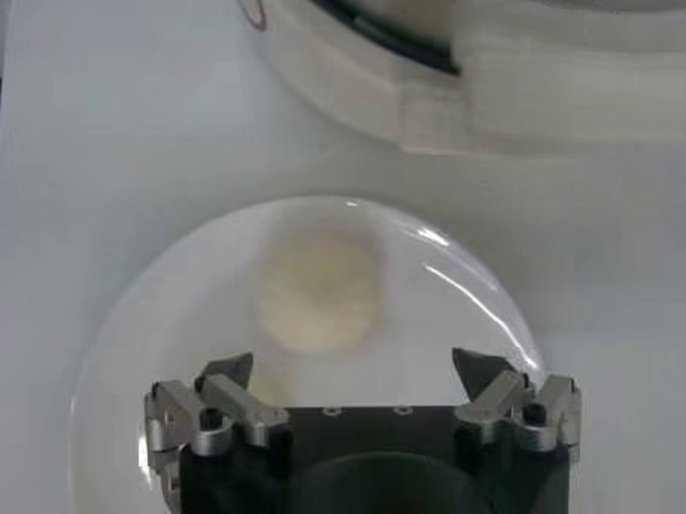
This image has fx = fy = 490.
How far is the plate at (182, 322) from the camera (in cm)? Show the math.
Actual size ≈ 27.0 cm
Opposite edges: (71, 406), (479, 262)
Apparent size = √((479 − 71)² + (406 − 262)²) = 433 px
Distance from the camera = focal length × actual size ÷ apparent size = 490 × 27.0 ÷ 433 = 30.6 cm
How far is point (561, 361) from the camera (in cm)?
35.2
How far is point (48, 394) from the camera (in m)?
0.317
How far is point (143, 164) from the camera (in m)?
0.331
